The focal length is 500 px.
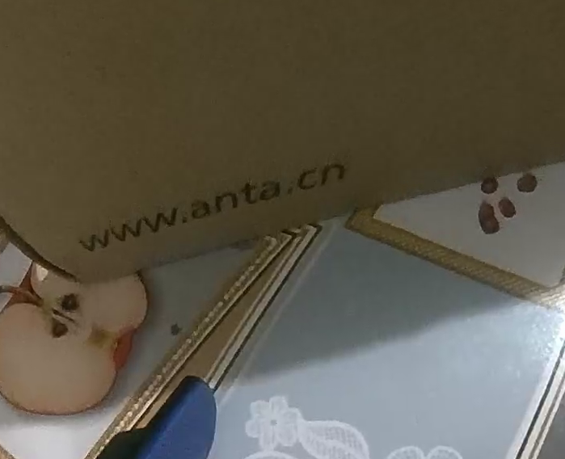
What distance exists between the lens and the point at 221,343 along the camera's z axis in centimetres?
12.9

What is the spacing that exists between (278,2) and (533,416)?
0.341 ft

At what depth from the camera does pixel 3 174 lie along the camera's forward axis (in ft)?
0.342

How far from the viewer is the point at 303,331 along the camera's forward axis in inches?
4.93

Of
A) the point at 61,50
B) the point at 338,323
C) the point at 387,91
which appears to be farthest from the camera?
the point at 338,323

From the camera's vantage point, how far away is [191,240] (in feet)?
0.454

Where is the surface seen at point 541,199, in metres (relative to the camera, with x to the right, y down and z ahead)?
(0.074, -0.009, 0.129)

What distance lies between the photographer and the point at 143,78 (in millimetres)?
91

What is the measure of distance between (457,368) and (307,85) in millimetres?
74

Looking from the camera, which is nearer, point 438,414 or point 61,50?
point 61,50

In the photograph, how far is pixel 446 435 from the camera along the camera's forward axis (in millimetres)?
102

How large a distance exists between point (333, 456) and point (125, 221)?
7.8 cm

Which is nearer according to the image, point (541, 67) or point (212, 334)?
point (541, 67)

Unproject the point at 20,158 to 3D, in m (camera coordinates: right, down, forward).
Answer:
(-0.061, -0.016, 0.101)

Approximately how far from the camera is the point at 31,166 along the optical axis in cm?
10.4

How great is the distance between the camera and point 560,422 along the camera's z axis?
9.6 centimetres

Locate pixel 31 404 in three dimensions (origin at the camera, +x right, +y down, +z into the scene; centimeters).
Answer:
(-8.1, 5.1, 13.3)

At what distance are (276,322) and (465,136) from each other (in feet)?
0.225

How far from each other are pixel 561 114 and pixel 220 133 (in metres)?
0.088

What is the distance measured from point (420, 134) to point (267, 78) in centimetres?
4.3

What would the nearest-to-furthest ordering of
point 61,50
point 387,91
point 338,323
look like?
point 61,50 < point 387,91 < point 338,323

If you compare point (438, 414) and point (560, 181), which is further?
point (560, 181)

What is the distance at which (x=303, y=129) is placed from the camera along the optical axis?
0.109 m
